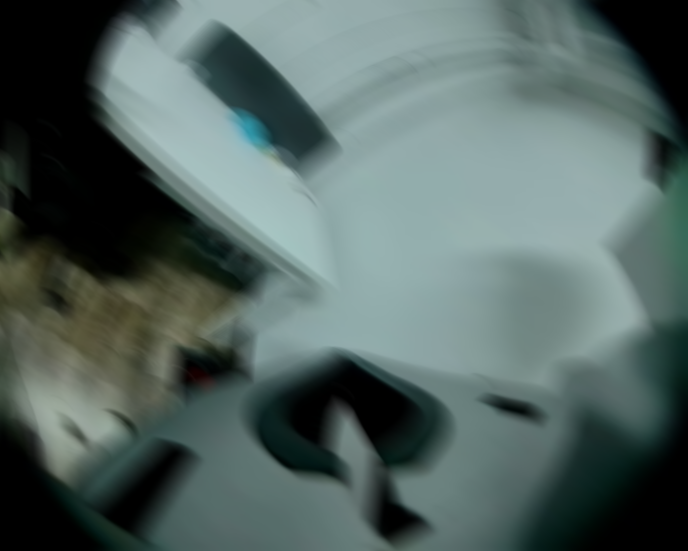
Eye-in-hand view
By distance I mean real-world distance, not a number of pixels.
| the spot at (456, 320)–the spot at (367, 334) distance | 246 millimetres |
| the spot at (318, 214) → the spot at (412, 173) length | 511 millimetres |
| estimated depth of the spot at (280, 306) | 759 millimetres |
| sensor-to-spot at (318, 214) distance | 743 millimetres |
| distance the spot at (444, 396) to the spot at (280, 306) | 727 millimetres |
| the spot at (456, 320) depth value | 339 millimetres |
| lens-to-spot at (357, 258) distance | 628 millimetres |
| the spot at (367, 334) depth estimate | 461 millimetres |
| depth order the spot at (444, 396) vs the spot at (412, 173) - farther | the spot at (412, 173) |
